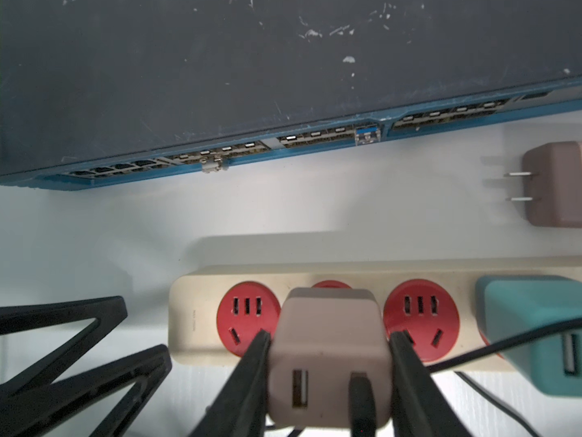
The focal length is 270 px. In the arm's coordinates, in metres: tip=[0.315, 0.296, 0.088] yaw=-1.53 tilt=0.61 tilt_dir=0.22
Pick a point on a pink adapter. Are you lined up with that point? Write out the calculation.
Pink adapter: pixel (325, 371)
Spot straight below the gripper: (330, 345)
Error right in the picture: about 0.000 m
Error up in the picture: about -0.003 m
Picture right, in the arm's axes = (cos(yaw), sin(yaw)) = (cos(-1.53), sin(-1.53)) = (0.041, -0.999)
Picture up, in the arm's axes = (-sin(yaw), cos(yaw)) = (0.999, 0.041)
Move = error right * picture right + error up * picture up = 0.000 * (0.041, -0.999) + (-0.003) * (0.999, 0.041) = (-0.003, 0.000) m
New position = tip + move = (0.315, 0.296) + (-0.003, 0.000) = (0.312, 0.296) m
Distance to move = sqrt((-0.003)^2 + 0.000^2) = 0.003 m
Lined up (within 0.02 m)? 0.003 < 0.02, so yes
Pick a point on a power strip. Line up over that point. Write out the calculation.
Power strip: pixel (366, 274)
Spot straight below the gripper: (330, 345)
Error right in the picture: about 0.014 m
Error up in the picture: about 0.015 m
Picture right, in the arm's axes = (cos(yaw), sin(yaw)) = (cos(-1.53), sin(-1.53)) = (0.041, -0.999)
Picture up, in the arm's axes = (-sin(yaw), cos(yaw)) = (0.999, 0.041)
Move = error right * picture right + error up * picture up = 0.014 * (0.041, -0.999) + 0.015 * (0.999, 0.041) = (0.016, -0.013) m
New position = tip + move = (0.315, 0.296) + (0.016, -0.013) = (0.331, 0.283) m
Distance to move = sqrt(0.016^2 + (-0.013)^2) = 0.021 m
Lined up before the move (within 0.02 m)? 0.021 >= 0.02, so no
